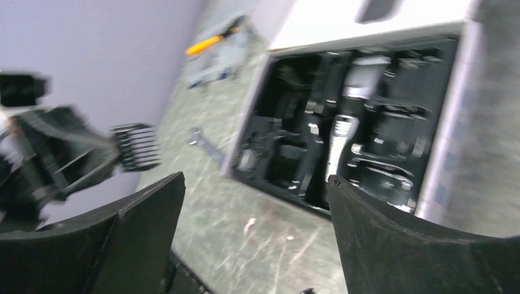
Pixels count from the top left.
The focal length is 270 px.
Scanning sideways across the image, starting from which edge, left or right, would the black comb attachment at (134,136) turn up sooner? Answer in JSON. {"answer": "left"}
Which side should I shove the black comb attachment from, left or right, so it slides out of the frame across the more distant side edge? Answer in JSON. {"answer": "left"}
